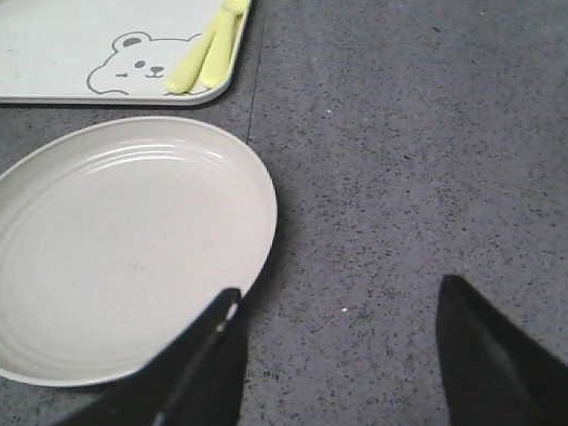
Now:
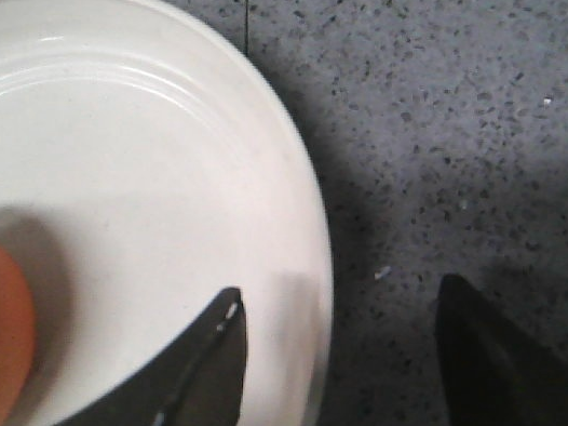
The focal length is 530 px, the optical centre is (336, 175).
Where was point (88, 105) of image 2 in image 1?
[171, 169]
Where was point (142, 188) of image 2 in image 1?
[193, 202]
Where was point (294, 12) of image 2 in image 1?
[269, 142]
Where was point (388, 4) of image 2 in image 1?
[310, 143]
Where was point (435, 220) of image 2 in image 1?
[321, 220]
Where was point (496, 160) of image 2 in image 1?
[348, 201]
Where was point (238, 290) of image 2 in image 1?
on the gripper
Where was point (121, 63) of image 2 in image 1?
[190, 152]
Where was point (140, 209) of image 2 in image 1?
[192, 209]
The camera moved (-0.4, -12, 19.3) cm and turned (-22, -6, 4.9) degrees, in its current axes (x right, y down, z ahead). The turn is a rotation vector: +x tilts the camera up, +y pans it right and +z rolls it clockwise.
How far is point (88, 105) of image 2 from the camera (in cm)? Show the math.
In image 1: (171, 169)
Lens distortion: small
With the camera's turn undone = (171, 169) rotated by (22, 6, -4.9) degrees = (212, -30)
Shift in y = -30 − 105 = -135 px
Pixels from centre = -30 − 175 = -205 px
Depth = (focal length × move down − pixels from centre × move ahead) / shift = (530 × (-12) − (-205) × 19.3) / (-135) = (-6360 − (-3956.5)) / (-135) = -2403.5 / (-135) = 17.8 cm
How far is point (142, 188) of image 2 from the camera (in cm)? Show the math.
In image 1: (193, 202)
Lens distortion: small
With the camera's turn undone = (193, 202) rotated by (22, 6, -4.9) degrees = (240, 4)
Shift in y = 4 − 188 = -184 px
Pixels from centre = 4 − 175 = -171 px
Depth = (focal length × move down − pixels from centre × move ahead) / shift = (530 × (-12) − (-171) × 19.3) / (-184) = (-6360 − (-3300.3)) / (-184) = -3059.7 / (-184) = 16.6 cm
